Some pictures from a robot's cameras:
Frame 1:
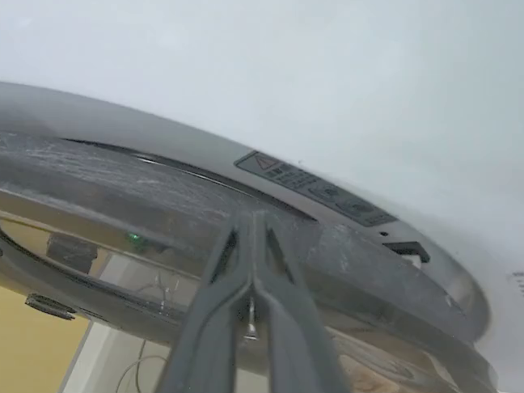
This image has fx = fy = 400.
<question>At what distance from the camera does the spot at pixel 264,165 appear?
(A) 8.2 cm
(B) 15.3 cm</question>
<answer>B</answer>
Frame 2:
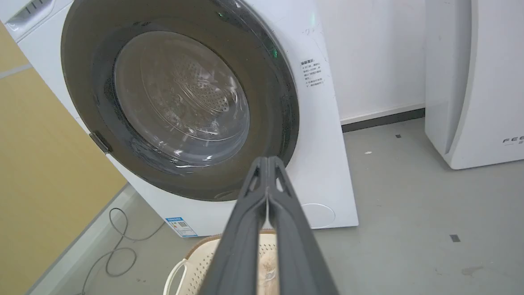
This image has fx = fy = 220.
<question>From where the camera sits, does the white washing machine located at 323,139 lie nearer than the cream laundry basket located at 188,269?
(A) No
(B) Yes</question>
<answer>B</answer>
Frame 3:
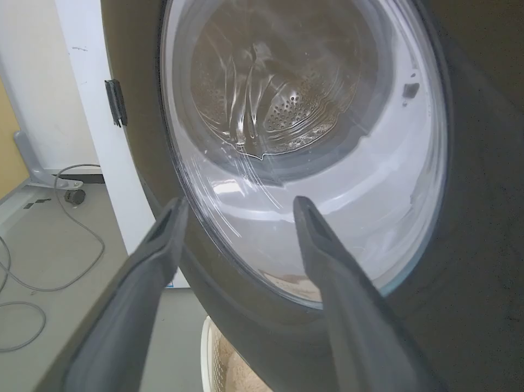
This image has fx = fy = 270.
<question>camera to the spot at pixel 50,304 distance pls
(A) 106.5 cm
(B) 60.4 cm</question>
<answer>B</answer>
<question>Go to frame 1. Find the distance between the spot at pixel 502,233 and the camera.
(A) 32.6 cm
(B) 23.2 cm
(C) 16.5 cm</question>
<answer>C</answer>
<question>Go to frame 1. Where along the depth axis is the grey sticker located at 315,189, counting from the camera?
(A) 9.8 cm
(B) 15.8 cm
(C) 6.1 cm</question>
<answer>B</answer>
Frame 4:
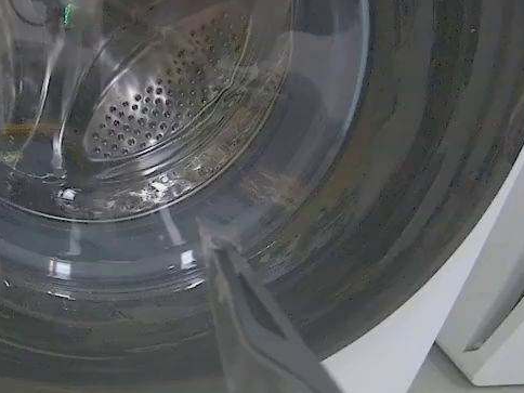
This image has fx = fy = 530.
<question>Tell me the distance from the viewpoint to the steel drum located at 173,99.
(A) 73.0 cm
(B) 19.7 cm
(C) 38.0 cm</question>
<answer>C</answer>
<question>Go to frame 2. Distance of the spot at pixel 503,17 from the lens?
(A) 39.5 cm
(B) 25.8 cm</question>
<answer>A</answer>
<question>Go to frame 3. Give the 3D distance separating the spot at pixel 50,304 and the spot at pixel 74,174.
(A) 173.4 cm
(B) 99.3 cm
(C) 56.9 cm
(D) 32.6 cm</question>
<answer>C</answer>
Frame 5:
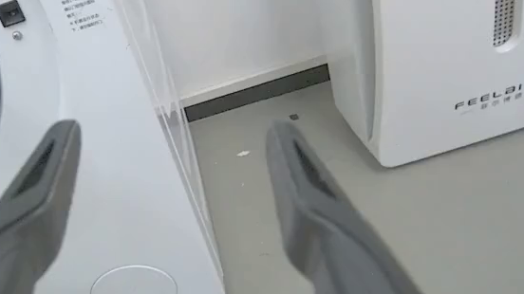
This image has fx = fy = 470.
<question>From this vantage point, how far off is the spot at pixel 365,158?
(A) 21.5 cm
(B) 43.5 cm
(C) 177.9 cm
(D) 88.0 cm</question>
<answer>D</answer>
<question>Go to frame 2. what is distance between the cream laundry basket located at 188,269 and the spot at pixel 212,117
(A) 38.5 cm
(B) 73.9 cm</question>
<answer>A</answer>
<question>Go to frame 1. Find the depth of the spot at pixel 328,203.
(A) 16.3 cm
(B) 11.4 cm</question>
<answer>A</answer>
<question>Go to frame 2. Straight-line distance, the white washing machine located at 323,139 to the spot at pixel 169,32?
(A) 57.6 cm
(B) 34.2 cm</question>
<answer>B</answer>
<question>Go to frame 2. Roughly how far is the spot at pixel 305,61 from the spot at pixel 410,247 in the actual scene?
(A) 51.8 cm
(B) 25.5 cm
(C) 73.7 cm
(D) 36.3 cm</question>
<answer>A</answer>
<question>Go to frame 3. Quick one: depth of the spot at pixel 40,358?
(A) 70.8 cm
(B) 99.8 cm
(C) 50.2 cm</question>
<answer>C</answer>
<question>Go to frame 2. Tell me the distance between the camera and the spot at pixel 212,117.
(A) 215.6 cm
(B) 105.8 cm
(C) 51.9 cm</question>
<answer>C</answer>
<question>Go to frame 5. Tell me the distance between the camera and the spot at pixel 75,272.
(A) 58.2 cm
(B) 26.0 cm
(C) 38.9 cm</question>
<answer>A</answer>
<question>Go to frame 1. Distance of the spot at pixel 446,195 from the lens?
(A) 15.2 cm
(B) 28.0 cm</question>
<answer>A</answer>
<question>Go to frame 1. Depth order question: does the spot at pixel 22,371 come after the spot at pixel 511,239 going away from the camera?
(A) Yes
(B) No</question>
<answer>A</answer>
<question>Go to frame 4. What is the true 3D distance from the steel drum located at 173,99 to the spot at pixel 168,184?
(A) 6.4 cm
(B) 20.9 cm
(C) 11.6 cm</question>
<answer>A</answer>
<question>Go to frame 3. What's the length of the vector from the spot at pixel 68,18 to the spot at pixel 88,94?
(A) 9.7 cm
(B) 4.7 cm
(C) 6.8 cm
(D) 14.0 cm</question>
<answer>A</answer>
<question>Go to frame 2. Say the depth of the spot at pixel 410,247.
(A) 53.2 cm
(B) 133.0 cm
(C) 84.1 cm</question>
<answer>A</answer>
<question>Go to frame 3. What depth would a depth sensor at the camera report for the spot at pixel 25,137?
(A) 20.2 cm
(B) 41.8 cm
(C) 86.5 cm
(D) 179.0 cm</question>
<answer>C</answer>
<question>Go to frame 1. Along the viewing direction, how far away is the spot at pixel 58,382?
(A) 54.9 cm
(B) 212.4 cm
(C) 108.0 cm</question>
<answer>C</answer>
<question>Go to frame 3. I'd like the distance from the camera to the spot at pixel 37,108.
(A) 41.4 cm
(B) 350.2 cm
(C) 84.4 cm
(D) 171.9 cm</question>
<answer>C</answer>
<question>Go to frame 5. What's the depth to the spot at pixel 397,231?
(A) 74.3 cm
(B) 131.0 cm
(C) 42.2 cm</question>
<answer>A</answer>
